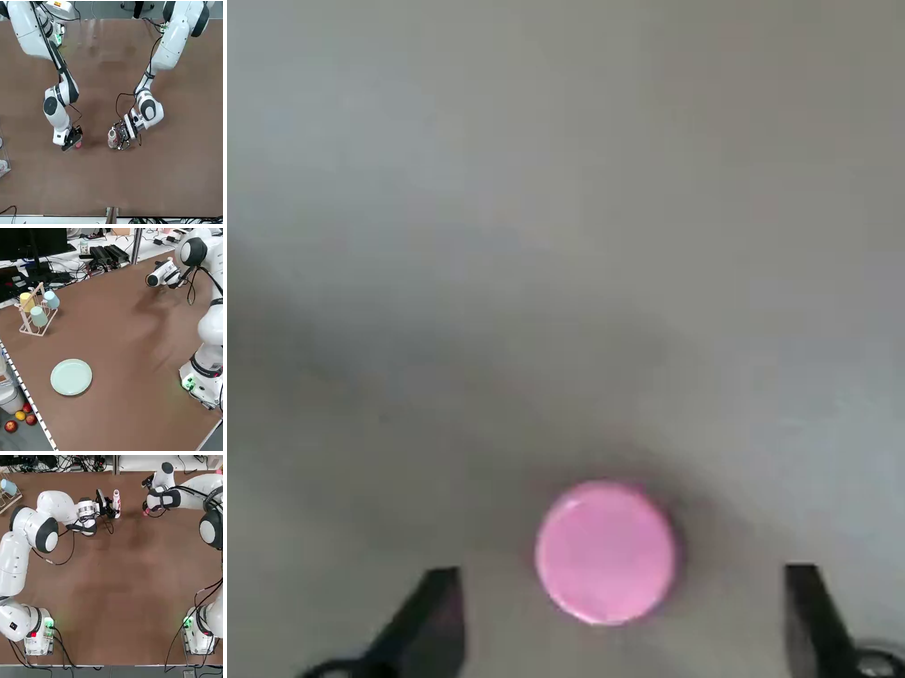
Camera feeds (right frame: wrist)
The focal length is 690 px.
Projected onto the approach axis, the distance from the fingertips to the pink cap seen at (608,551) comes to 4.9 centimeters.
